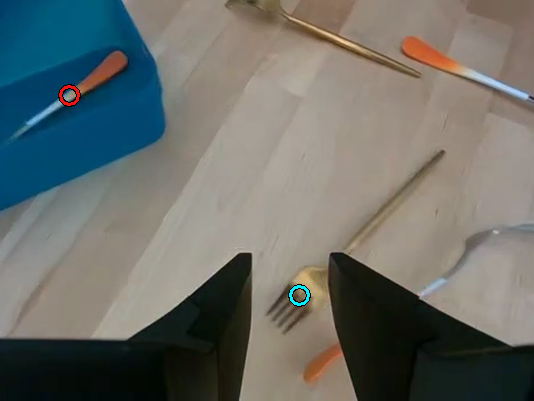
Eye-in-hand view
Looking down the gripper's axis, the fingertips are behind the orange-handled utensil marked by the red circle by 20.1 cm.
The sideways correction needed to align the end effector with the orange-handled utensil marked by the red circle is 16.0 cm left.
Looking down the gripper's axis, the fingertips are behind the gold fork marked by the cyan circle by 10.6 cm.
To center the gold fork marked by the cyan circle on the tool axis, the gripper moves 1.8 cm right and 8.2 cm down.
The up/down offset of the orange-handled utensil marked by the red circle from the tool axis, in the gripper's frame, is 4.0 cm up.
